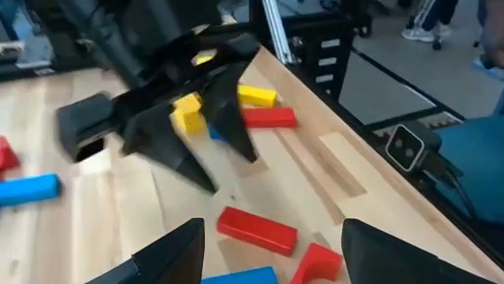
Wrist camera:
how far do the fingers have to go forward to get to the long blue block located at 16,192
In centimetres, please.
21.1 centimeters
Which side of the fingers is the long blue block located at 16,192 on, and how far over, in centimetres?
Left by 25.6 centimeters
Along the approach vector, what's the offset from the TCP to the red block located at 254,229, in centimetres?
17.0 centimeters
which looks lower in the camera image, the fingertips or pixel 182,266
Pixel 182,266
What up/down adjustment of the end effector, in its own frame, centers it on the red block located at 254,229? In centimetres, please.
Down by 9.2 centimeters
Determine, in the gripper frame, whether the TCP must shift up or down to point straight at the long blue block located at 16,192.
Down
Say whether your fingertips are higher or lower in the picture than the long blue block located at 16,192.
Lower
